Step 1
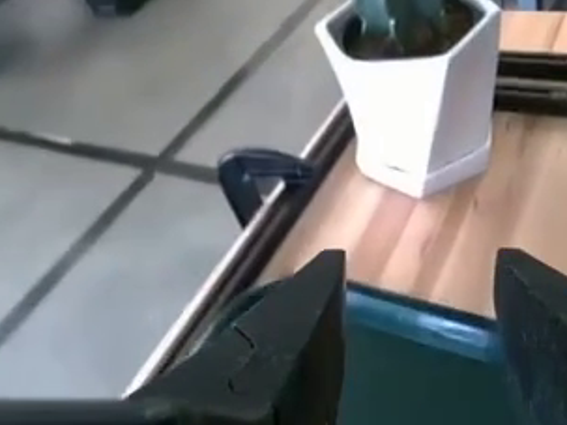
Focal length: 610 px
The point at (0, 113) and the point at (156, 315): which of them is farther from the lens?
point at (0, 113)

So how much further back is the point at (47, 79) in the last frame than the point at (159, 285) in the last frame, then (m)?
1.32

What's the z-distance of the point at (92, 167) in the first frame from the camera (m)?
2.46

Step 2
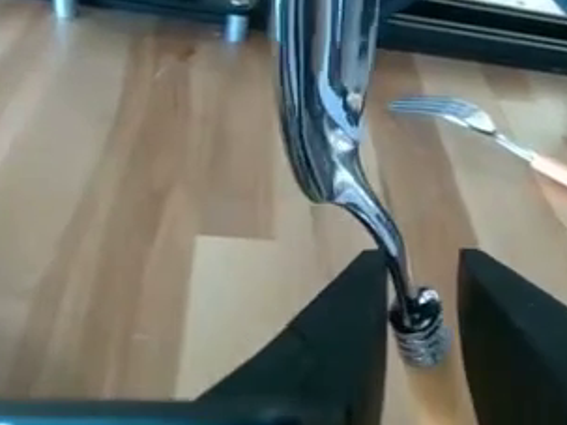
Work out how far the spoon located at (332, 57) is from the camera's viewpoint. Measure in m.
0.09

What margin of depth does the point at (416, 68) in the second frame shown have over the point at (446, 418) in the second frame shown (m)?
0.20

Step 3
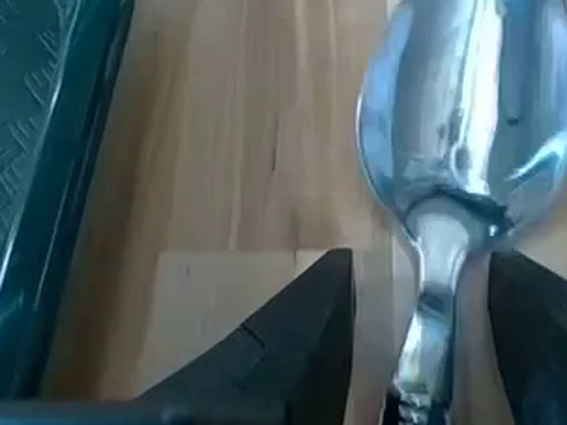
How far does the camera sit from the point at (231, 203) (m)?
0.11

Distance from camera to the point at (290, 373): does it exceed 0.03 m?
Yep

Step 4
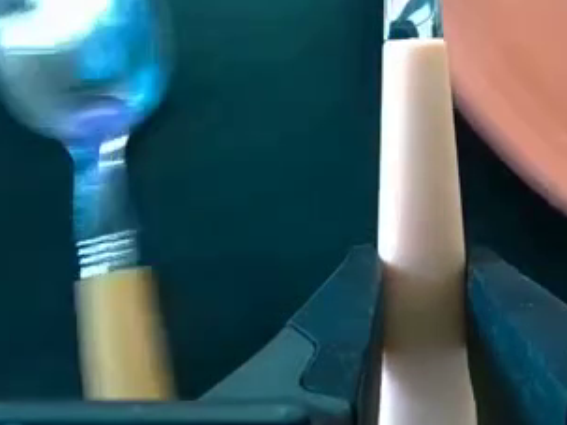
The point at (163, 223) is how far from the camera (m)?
0.16

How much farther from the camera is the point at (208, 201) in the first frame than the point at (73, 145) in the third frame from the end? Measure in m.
1.77

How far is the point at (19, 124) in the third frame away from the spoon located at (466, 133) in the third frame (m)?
0.08

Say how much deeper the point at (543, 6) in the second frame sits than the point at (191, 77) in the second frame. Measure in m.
0.16

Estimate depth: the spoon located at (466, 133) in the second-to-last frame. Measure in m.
0.10

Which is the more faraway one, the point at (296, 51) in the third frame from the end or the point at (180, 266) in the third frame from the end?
point at (180, 266) in the third frame from the end

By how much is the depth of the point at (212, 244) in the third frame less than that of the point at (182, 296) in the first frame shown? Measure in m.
1.69

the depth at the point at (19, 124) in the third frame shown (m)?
0.12

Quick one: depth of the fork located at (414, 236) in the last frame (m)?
0.09

